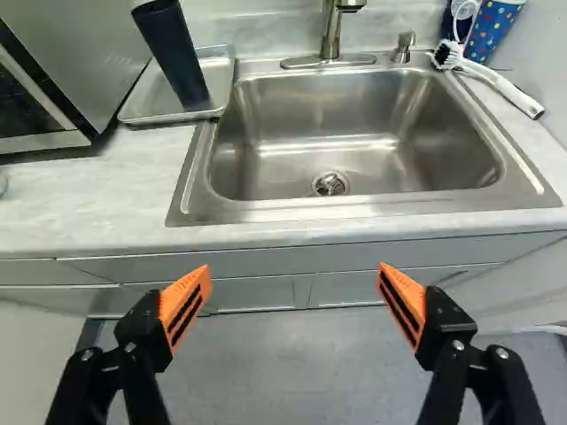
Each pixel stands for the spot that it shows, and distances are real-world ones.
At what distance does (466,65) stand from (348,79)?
27.9 cm

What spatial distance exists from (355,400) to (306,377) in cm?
21.9

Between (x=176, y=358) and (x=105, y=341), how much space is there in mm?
362

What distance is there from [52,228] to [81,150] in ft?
0.63

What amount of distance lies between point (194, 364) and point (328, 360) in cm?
59.4

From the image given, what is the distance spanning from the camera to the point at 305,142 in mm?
691

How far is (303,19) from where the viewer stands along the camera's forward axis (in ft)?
1.83

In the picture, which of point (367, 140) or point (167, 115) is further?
point (367, 140)

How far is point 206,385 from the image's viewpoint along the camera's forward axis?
0.90m

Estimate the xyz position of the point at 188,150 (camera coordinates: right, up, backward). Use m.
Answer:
(-0.202, 0.138, -0.414)

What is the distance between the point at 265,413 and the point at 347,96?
1194 mm

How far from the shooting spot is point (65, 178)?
390 millimetres

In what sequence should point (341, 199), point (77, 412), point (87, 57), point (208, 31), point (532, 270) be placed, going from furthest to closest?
point (208, 31)
point (532, 270)
point (87, 57)
point (341, 199)
point (77, 412)

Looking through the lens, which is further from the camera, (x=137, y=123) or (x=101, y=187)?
(x=137, y=123)

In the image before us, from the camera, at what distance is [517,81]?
504 millimetres

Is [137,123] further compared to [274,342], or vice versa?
[274,342]

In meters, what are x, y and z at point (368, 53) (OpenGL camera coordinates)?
(0.213, 0.466, -0.580)

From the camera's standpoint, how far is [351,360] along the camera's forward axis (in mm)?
939

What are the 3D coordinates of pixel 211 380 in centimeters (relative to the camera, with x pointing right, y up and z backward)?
(-34.5, -68.5, -90.4)

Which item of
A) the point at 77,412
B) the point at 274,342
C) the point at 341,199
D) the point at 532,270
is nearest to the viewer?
the point at 77,412

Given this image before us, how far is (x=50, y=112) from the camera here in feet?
1.07

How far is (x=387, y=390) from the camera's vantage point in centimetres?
88.3

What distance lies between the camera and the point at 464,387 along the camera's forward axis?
86 mm
